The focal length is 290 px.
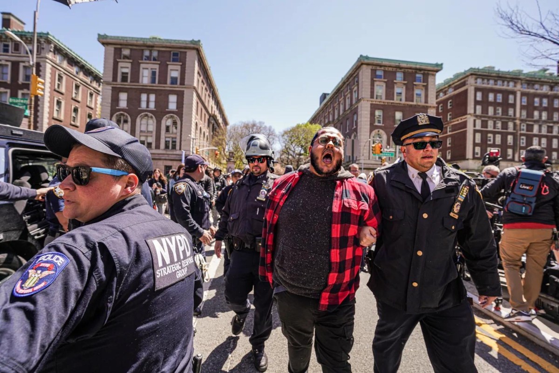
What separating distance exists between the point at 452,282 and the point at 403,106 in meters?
48.0

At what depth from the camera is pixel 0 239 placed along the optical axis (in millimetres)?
3102

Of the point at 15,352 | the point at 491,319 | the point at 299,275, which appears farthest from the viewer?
the point at 491,319

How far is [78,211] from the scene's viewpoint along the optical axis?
1.29 meters

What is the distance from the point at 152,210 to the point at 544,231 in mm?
4663

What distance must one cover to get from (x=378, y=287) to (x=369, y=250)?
41 cm

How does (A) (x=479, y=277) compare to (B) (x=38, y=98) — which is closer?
(A) (x=479, y=277)

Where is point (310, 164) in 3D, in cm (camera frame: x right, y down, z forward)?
(26, -18, 242)

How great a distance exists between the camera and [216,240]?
153 inches

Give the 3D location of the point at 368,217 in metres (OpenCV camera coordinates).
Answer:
(0.69, 0.24, 2.22)

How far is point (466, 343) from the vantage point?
6.93 feet

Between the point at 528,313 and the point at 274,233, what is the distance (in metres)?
3.76

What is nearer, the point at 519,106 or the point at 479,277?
the point at 479,277

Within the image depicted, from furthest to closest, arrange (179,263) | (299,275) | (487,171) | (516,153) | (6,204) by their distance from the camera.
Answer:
(516,153) → (487,171) → (6,204) → (299,275) → (179,263)

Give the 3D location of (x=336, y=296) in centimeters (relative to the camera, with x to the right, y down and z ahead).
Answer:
(43, 83, 216)

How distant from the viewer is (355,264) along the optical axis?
226 centimetres

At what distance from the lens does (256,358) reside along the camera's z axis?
2.87 m

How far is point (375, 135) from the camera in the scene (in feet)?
143

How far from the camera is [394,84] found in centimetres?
4462

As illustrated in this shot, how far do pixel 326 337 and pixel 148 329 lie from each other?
4.96ft

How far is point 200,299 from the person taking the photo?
2.01m

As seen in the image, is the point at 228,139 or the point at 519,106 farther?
the point at 519,106

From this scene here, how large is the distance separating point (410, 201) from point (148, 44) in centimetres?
4564
